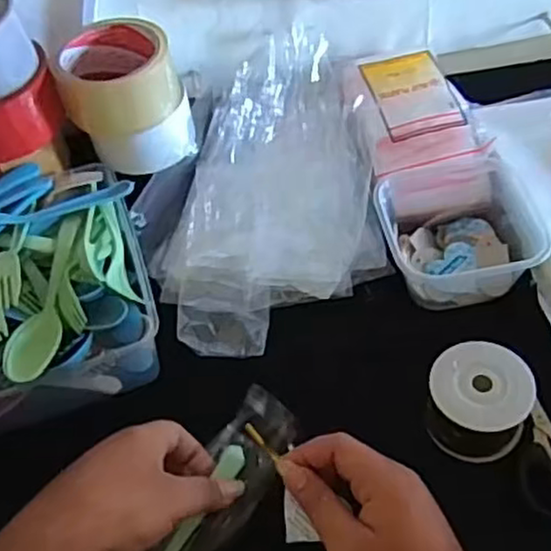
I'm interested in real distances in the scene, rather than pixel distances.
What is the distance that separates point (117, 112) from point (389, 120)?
230 millimetres

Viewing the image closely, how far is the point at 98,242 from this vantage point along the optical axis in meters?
0.55

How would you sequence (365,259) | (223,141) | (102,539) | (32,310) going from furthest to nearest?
(223,141), (365,259), (32,310), (102,539)

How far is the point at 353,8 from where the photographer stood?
652 millimetres

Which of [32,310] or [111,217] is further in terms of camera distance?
[111,217]

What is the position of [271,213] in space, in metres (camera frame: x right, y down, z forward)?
(-0.004, -0.053, 0.595)

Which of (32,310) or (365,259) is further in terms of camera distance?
(365,259)

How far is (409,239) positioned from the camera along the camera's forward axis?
22.19 inches

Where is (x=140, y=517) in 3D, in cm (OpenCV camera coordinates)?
(-7.3, 13.0, 37.2)

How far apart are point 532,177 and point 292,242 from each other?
0.20m

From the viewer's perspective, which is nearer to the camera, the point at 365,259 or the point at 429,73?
the point at 365,259

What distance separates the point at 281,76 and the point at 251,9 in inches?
2.55

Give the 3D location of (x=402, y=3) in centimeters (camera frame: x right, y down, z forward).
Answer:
(11.9, -25.6, 65.7)

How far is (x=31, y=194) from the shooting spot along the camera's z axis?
57.3 centimetres

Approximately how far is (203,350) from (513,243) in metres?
0.26

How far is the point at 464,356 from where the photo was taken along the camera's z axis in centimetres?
46.6

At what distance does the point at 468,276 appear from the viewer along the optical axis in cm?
54.0

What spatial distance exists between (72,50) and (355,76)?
250 millimetres

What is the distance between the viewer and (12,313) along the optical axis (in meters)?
0.48

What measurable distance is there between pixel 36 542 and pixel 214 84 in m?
0.47

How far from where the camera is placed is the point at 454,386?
45.4 cm

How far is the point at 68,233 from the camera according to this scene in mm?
546

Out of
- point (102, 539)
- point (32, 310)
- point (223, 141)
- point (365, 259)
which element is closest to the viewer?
point (102, 539)
